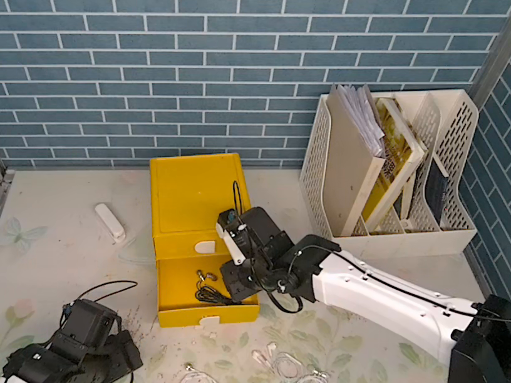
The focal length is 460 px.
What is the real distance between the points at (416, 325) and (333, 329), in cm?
46.5
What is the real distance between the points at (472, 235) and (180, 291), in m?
0.66
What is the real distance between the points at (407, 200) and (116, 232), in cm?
68.0
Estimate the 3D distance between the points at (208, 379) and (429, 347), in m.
0.48
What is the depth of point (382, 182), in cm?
98.5
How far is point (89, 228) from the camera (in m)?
1.11
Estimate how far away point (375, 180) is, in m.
0.86
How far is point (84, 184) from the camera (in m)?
1.22
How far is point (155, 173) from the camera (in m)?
0.92
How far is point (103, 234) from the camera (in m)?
1.09
